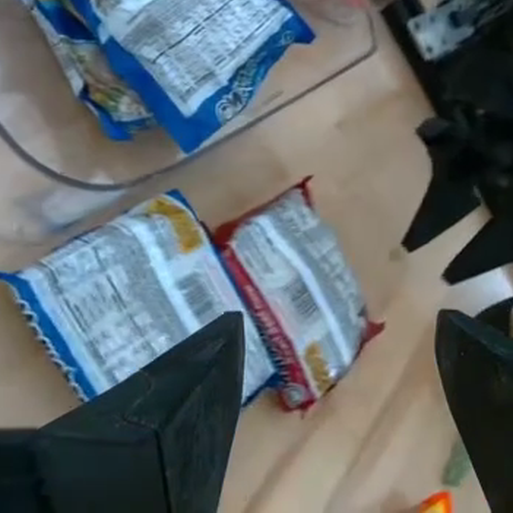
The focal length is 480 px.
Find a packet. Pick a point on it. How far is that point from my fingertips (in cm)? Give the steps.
Where the fingertips would meet: at (341, 337), depth: about 11.0 cm
Packet: at (291, 274), depth: about 29.6 cm
Ahead = object depth - fingertip depth = 29.6 - 11.0 = 18.6 cm
Right of the fingertips: about -1.4 cm
Down from the fingertips: about -0.7 cm
Total distance = sqrt(ahead^2 + right^2 + down^2) = sqrt(18.6^2 + (-1.4)^2 + (-0.7)^2) = 18.7 cm
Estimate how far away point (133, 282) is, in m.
0.228
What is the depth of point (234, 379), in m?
0.095
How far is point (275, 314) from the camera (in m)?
0.280
